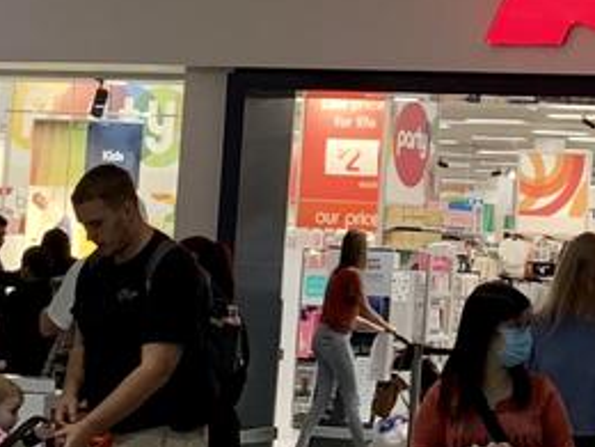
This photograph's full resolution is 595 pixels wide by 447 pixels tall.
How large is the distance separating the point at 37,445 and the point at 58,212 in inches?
429

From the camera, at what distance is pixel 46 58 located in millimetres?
14474

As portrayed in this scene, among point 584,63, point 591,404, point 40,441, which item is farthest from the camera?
point 584,63

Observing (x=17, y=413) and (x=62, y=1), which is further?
(x=62, y=1)

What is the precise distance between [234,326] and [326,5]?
6485 mm

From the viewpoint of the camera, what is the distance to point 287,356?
15603 mm

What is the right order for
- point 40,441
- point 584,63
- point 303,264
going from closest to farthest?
point 40,441 → point 584,63 → point 303,264

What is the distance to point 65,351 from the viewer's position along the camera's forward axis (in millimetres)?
8626

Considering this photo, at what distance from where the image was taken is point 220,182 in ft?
46.5

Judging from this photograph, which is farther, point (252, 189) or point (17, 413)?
point (252, 189)

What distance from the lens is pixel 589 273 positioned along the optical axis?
7.08 meters

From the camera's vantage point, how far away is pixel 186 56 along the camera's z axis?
46.2ft

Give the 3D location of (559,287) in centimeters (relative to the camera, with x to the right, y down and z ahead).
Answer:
(84, 21, 712)

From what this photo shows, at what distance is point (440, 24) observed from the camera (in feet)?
43.8

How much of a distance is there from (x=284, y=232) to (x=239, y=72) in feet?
4.25

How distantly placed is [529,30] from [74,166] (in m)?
4.78

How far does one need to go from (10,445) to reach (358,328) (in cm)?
997

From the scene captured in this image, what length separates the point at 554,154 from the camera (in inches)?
717

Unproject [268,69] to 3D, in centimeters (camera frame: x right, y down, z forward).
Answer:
(-18, -97, 1398)

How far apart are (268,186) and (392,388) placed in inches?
60.9

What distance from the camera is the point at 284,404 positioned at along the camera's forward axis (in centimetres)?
1578

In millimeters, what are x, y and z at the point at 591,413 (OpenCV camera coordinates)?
(929, 600, 7010)

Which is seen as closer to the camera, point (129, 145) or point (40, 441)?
point (40, 441)
